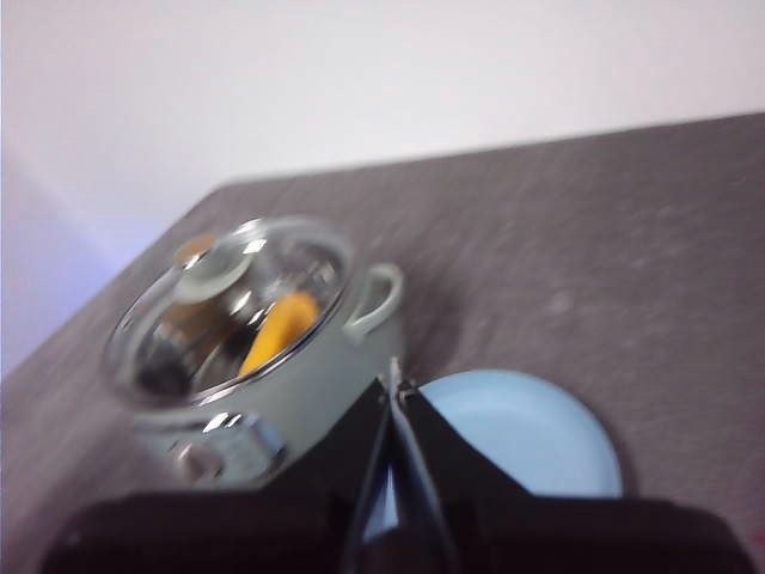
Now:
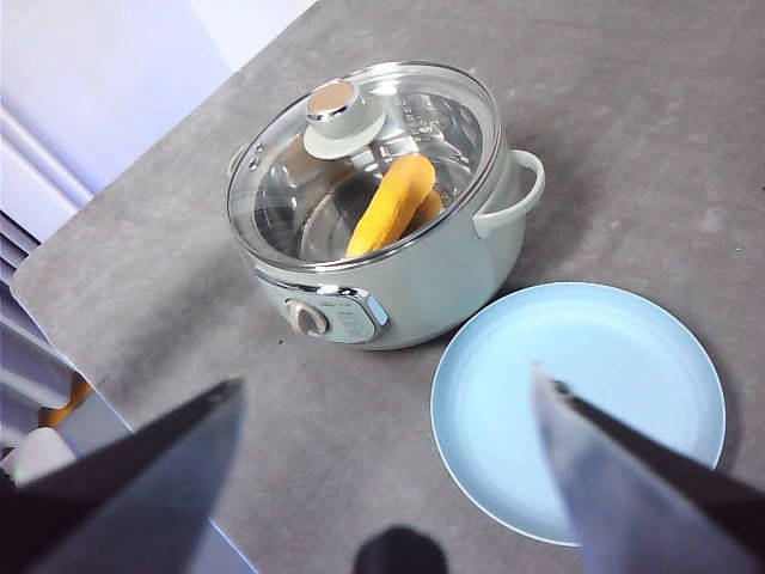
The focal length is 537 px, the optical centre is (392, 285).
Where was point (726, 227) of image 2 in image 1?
[573, 306]
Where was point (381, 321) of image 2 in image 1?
[277, 446]
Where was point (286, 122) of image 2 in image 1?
[164, 285]
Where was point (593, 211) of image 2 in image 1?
[463, 316]
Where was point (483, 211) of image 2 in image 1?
[353, 319]
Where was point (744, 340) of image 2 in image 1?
[612, 392]
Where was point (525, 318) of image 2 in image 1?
hidden
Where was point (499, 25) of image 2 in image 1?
[358, 194]
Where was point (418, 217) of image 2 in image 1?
hidden
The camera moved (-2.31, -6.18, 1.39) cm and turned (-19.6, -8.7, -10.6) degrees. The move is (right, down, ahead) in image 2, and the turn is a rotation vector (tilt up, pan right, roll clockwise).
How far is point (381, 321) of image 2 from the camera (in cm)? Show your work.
In image 1: (277, 446)
Lens distortion: small
Without the rotation = (277, 446) rotated by (19.6, 8.7, 10.6) degrees = (354, 242)
Parallax in y = 242 - 321 = -79 px
Pixels from centre = 242 - 285 = -43 px
Depth = (focal length · move down - pixels from centre · move ahead) / parallax = (537 · (-6.18) - (-43) · 1.39) / (-79) = (-3318.66 - (-59.77)) / (-79) = -3258.89 / (-79) = 41.3 cm
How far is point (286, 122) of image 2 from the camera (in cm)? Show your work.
In image 1: (164, 285)
Lens distortion: small
Without the rotation = (164, 285) rotated by (19.6, 8.7, 10.6) degrees = (264, 63)
Parallax in y = 63 - 122 = -59 px
Pixels from centre = 63 - 285 = -222 px
Depth = (focal length · move down - pixels from centre · move ahead) / parallax = (537 · (-6.18) - (-222) · 1.39) / (-59) = (-3318.66 - (-308.58)) / (-59) = -3010.08 / (-59) = 51.0 cm
